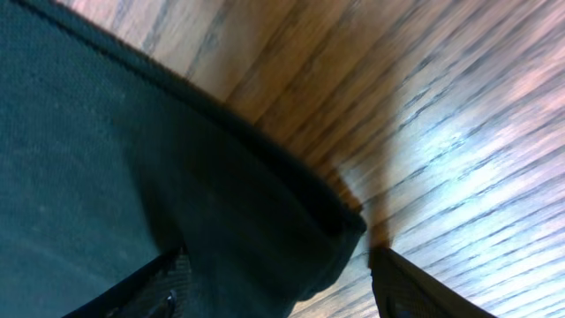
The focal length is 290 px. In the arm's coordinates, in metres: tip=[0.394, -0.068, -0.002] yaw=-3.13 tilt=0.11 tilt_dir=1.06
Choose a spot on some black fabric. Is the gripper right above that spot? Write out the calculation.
Black fabric: at (139, 173)
Where the gripper would land: (279, 263)
Error right in the image ≈ -0.041 m
Error up in the image ≈ 0.031 m
Image right, in the arm's axes = (cos(yaw), sin(yaw)) = (cos(-3.13), sin(-3.13)) = (-1.000, -0.012)
Image up, in the arm's axes = (-sin(yaw), cos(yaw)) = (0.012, -1.000)
Move = error right × image right + error up × image up = -0.041 × (-1.000, -0.012) + 0.031 × (0.012, -1.000) = (0.041, -0.031) m
Target = tip + move = (0.394, -0.068) + (0.041, -0.031) = (0.435, -0.099) m
Distance to move = √(0.041² + (-0.031)²) = 0.051 m
Lined up (within 0.02 m)? 0.051 ≥ 0.02, so no
